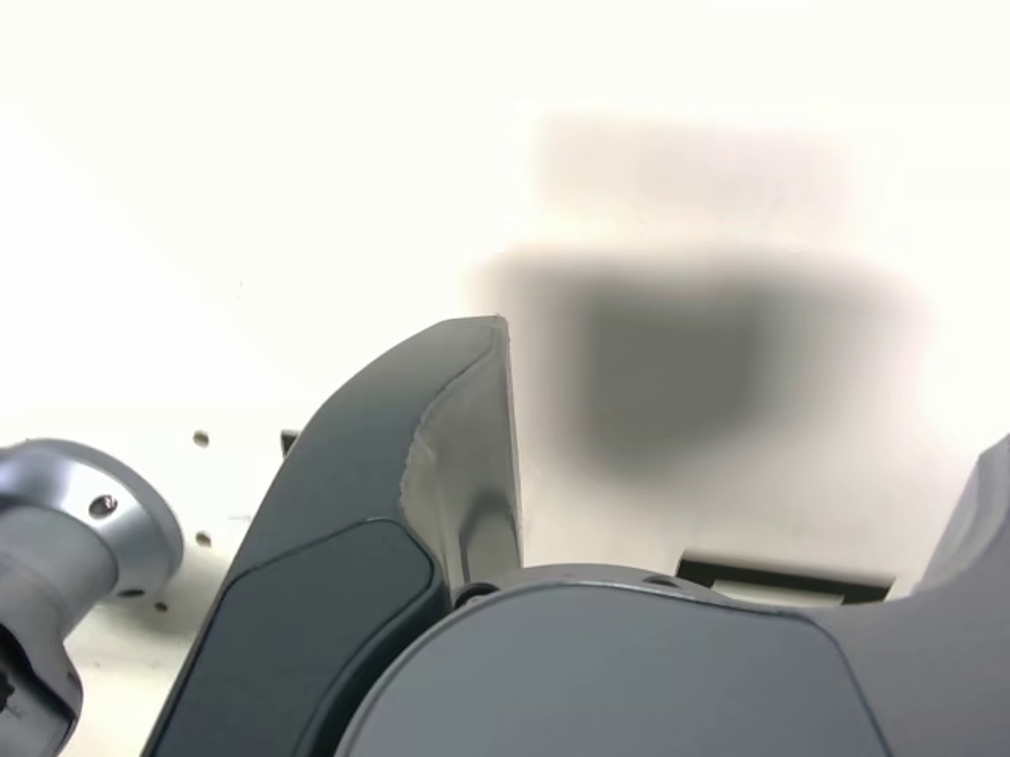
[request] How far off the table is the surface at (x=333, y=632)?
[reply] roughly 183 mm
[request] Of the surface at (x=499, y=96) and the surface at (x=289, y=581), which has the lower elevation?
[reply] the surface at (x=499, y=96)
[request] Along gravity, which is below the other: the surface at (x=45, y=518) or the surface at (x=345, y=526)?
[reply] the surface at (x=45, y=518)
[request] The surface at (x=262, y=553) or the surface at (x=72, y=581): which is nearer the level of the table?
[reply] the surface at (x=72, y=581)
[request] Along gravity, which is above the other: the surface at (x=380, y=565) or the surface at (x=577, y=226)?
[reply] the surface at (x=380, y=565)
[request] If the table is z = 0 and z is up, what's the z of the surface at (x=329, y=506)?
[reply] roughly 166 mm
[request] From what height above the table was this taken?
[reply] roughly 224 mm
